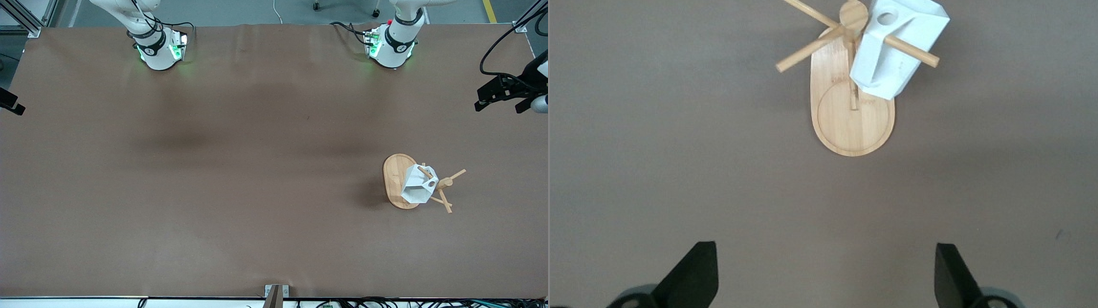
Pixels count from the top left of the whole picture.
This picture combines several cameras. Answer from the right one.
What forward advance puts the fingertips level with the cup near (x=919, y=17)?
=> It's 19.9 cm.
Is the cup near (x=919, y=17) positioned to the left or right of the gripper in this frame?
=> right
Measure how far the cup near (x=919, y=17) sits above or below the gripper's centerline in the wrist view.
=> Looks like 14.7 cm up.
